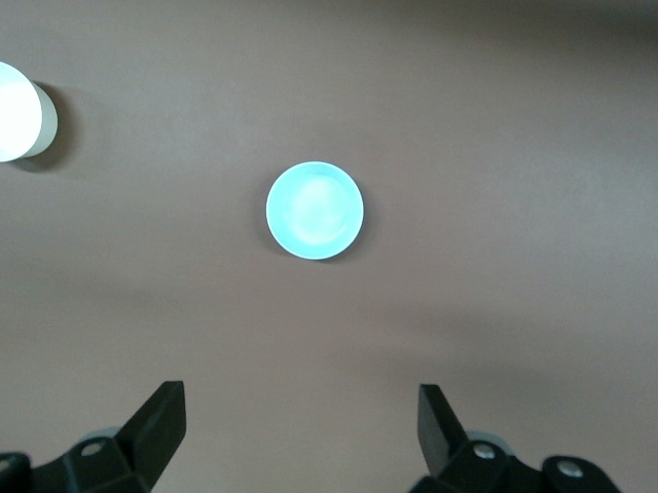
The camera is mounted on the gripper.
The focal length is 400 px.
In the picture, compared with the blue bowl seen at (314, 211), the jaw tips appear lower.
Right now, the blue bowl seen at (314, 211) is 381 millimetres from the gripper tips.
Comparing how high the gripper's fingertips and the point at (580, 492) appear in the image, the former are higher.
